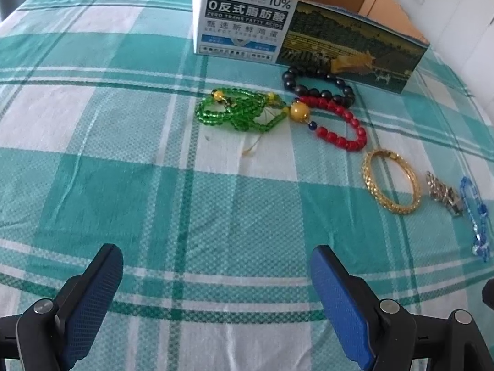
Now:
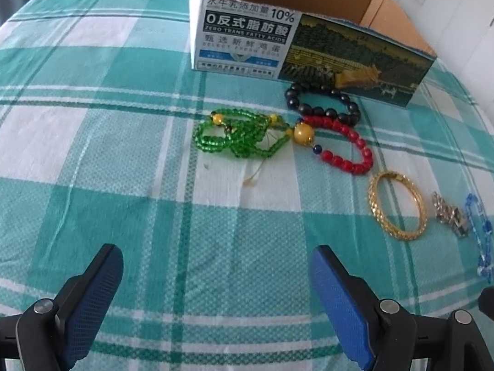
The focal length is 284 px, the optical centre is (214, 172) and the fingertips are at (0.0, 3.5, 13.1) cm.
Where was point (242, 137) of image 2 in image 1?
[241, 111]
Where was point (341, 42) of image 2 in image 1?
[336, 29]
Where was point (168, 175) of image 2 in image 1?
[172, 145]
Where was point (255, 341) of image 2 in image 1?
[254, 300]
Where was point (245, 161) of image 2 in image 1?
[244, 134]
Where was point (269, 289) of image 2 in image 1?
[266, 251]
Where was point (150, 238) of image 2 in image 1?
[154, 200]
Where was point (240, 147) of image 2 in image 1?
[240, 121]
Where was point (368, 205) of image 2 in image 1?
[362, 179]
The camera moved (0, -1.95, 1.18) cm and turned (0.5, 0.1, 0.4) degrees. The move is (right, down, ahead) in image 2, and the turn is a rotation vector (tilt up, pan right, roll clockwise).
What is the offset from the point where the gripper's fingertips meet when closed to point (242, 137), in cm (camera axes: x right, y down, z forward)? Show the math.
Same point in image 1: (241, 111)
Lens distortion: small
Corrected for the turn = (241, 111) rotated by (-0.5, -0.1, -0.4) degrees = (240, 113)
Disparity in y = 113 − 137 = -24 px
Pixels from centre = 113 − 172 = -59 px
Depth = (focal length × move down − pixels from centre × move ahead) ÷ disparity = (284 × (-1.95) − (-59) × 1.18) ÷ (-24) = (-553.8 − (-69.62)) ÷ (-24) = -484.18 ÷ (-24) = 20.2 cm
Right of the camera = (x − centre x) × depth ÷ focal length = (242 − 214) × 20.2 ÷ 284 = 2.0 cm
Down from the camera = (y − centre y) × depth ÷ focal length = (137 − 172) × 20.2 ÷ 284 = -2.5 cm
From the fingertips = (right, down, depth) − fingertips = (2.0, -2.5, 20.2) − (0.0, 3.5, 13.1) = (2.0, -6.0, 7.1) cm
Between the fingers? no
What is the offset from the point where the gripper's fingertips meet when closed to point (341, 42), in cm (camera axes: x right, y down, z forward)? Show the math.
Same point in image 1: (336, 29)
Lens distortion: too large to triangulate
Depth by eye ≈ 23.0 cm
Right of the camera ≈ 12.1 cm
Down from the camera ≈ -12.3 cm
From the fingertips = (right, down, depth) − fingertips = (12.1, -12.3, 23.0) − (0.0, 3.5, 13.1) = (12.1, -15.8, 9.9) cm
Between the fingers? no
